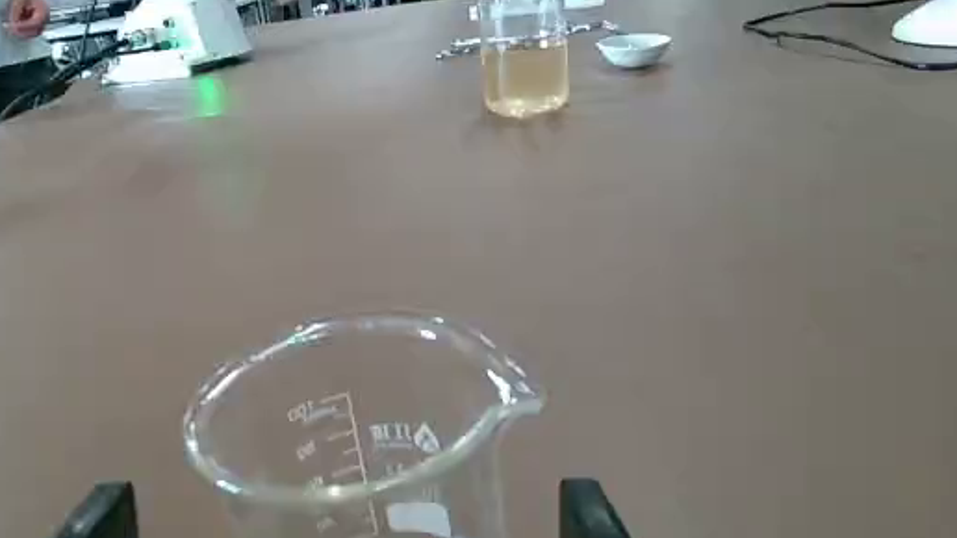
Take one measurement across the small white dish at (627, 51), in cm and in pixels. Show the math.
Actual size ≈ 5.9 cm
Opposite edges: (599, 51), (664, 51)
Apparent size = 664 − 599 = 65 px
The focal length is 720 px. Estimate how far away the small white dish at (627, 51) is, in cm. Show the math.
Distance from the camera = focal length × actual size / apparent size = 720 × 5.9 / 65 = 65.4 cm
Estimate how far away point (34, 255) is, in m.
0.430
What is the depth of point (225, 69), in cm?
107.2
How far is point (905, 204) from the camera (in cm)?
33.6
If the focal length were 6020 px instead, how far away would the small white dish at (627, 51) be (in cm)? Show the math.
Distance from the camera = focal length × actual size / apparent size = 6020 × 5.9 / 65 = 546.4 cm
